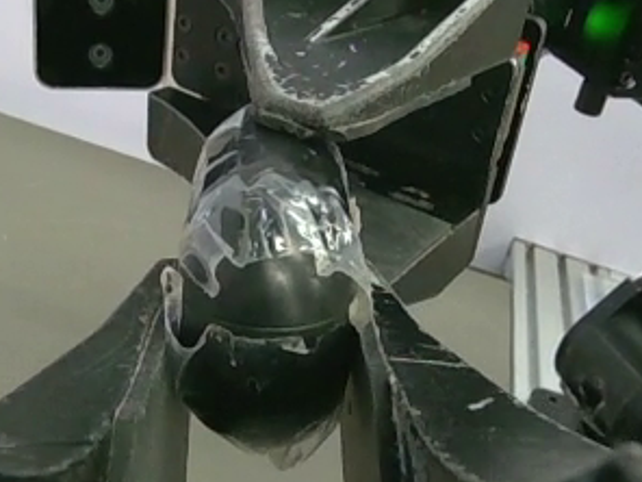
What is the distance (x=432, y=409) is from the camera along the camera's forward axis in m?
0.086

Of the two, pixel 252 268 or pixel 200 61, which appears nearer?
pixel 252 268

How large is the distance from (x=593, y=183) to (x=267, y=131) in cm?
68.1

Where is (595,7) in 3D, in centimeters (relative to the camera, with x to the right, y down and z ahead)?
(9.3, -7.9, 28.8)

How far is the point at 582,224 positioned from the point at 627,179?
0.192 feet

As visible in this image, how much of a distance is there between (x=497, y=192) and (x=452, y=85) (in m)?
0.060

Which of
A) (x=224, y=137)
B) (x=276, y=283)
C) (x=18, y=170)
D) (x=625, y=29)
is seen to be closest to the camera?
(x=276, y=283)

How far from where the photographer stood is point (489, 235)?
80.9cm

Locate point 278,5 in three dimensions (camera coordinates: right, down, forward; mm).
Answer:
(-9, -49, 174)

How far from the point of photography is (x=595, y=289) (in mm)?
766

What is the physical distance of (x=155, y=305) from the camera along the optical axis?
118mm

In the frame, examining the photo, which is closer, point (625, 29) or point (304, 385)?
point (304, 385)

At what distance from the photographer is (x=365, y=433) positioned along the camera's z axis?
103 mm

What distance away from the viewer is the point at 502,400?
0.295ft

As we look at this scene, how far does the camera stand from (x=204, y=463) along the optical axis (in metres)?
0.492

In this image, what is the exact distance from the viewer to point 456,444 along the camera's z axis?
2.96 inches

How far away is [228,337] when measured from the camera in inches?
4.28

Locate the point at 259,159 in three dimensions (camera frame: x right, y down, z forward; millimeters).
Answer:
(-9, -12, 122)

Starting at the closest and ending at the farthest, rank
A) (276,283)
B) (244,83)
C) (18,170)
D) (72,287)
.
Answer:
1. (276,283)
2. (244,83)
3. (72,287)
4. (18,170)

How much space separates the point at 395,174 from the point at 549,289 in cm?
56.9

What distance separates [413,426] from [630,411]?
39.6 centimetres

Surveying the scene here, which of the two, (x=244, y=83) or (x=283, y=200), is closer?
(x=283, y=200)

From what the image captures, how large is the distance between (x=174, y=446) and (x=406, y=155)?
0.379 ft
